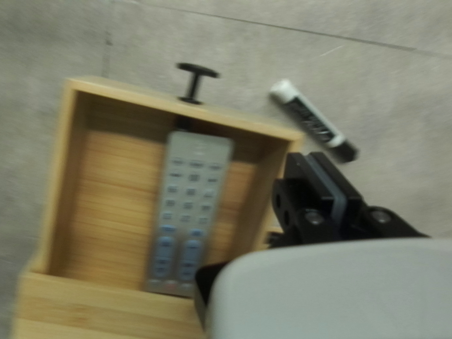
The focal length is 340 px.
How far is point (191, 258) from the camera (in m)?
0.29
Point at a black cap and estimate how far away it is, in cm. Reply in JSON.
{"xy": [346, 151], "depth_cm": 36.2}
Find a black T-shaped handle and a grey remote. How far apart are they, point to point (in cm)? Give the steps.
Black T-shaped handle: at (194, 81), depth ≈ 23.2 cm
Grey remote: at (193, 201), depth ≈ 26.9 cm
Offset across the image ≈ 8.5 cm
Depth offset = 26.9 − 23.2 = 3.7 cm
Distance = √(offset across the image² + depth offset²) = √(8.5² + 3.7²) = 9.3 cm
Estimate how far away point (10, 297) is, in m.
0.44
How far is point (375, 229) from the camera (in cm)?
11.3
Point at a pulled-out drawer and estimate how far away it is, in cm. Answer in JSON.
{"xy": [53, 182], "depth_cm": 22.3}
